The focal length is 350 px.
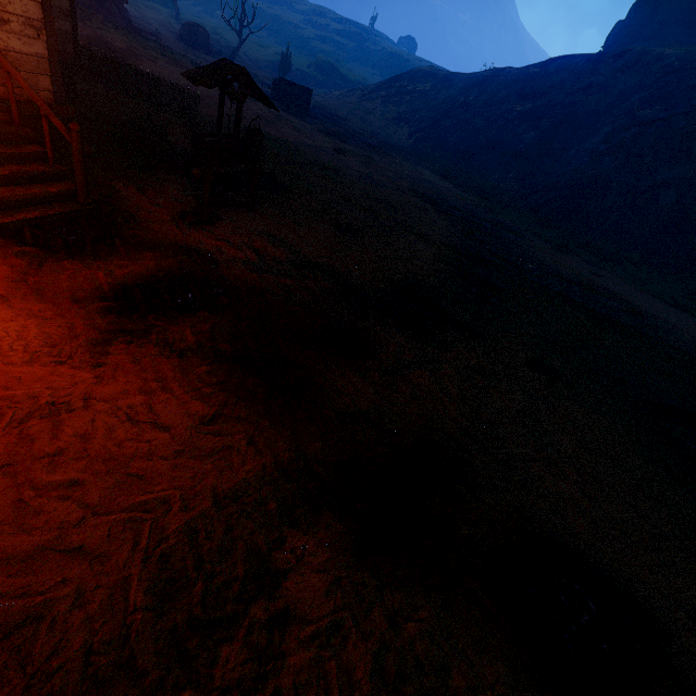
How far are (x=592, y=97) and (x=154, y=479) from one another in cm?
4204

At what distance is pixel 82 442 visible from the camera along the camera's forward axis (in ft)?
8.45

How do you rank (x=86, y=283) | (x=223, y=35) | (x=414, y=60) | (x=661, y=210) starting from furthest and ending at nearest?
(x=414, y=60)
(x=223, y=35)
(x=661, y=210)
(x=86, y=283)

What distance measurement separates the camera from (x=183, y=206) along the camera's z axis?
652 centimetres

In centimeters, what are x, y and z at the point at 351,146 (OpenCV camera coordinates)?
(24, -1295, 2234)

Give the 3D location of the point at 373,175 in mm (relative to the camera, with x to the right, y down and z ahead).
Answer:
(1175, -7925, 16000)

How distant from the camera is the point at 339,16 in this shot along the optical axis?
73438mm

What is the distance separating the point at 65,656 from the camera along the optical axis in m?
1.72

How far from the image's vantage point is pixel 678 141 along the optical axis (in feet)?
68.7

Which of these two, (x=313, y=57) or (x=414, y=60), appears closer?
(x=313, y=57)

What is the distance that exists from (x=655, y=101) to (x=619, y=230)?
15645 mm

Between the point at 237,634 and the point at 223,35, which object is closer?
the point at 237,634

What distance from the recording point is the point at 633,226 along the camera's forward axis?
1922 cm

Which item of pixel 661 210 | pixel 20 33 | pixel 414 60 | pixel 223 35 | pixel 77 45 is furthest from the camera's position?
pixel 414 60

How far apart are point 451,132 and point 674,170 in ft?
66.3

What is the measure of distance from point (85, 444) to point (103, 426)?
171 mm

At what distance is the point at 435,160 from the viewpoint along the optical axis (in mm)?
31625

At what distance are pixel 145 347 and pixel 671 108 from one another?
1456 inches

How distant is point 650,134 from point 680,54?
14.9m

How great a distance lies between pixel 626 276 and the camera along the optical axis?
15133 mm

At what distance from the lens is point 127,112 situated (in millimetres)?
9812

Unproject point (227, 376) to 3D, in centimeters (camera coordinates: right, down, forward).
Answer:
(-123, 29, 355)
